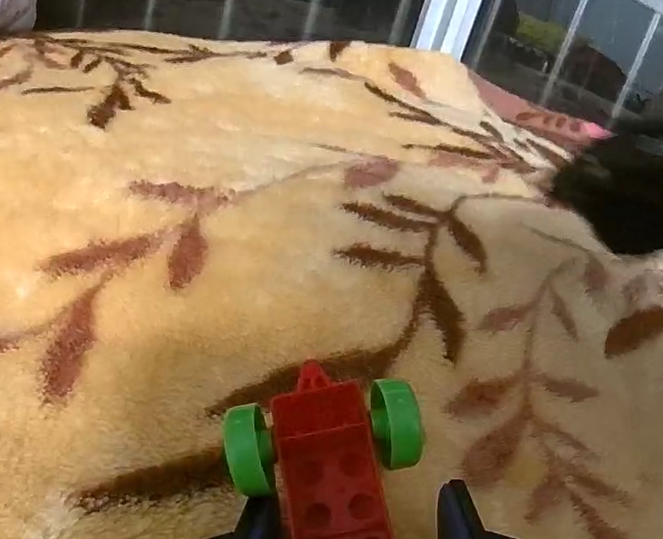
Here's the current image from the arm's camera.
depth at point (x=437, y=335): 19.3 cm
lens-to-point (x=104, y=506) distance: 10.2 cm
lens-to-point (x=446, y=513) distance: 9.6 cm
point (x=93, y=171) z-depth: 22.1 cm
